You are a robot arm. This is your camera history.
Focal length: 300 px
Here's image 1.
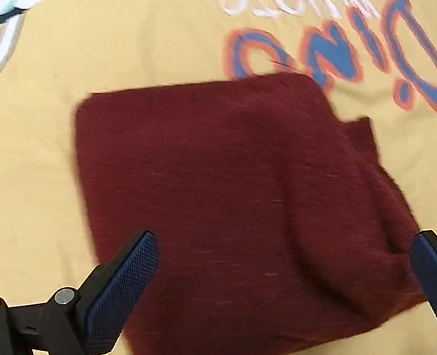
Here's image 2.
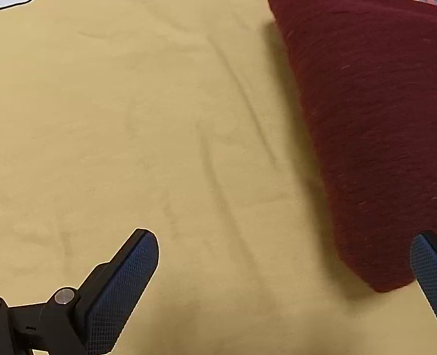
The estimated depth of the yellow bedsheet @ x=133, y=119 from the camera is 23.5 centimetres.
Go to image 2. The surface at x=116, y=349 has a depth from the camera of 18.9 centimetres.
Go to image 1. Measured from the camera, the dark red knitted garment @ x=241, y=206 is 19.8 centimetres away.
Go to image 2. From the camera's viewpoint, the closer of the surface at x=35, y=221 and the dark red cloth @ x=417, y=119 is the dark red cloth @ x=417, y=119.
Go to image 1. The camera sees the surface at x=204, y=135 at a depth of 21.9 centimetres.
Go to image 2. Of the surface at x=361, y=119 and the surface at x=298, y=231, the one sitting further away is the surface at x=298, y=231.
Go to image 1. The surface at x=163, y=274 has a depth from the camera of 17.9 centimetres.
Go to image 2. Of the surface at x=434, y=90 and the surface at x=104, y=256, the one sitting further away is the surface at x=104, y=256.
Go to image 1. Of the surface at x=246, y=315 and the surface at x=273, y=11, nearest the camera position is the surface at x=246, y=315.
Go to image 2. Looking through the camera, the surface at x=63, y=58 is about 25.4 centimetres away.
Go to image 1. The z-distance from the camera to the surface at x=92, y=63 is 30.2 centimetres.
